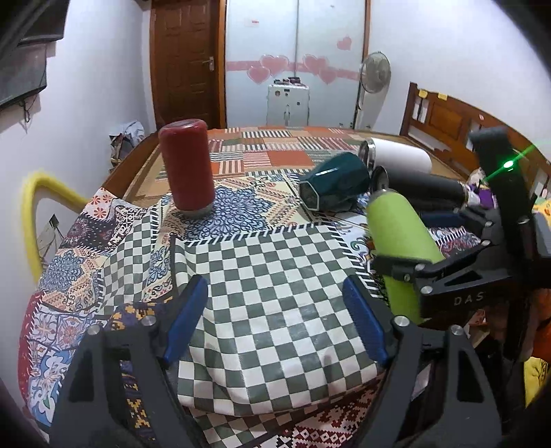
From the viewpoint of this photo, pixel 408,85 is 1.264 meters away.
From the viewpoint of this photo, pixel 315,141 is 1.078 meters away.
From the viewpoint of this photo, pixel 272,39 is 1.450 meters away.
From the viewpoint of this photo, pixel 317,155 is 0.924 meters away.
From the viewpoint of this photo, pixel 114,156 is 1.313 meters away.
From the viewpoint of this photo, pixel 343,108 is 2.023 meters away.
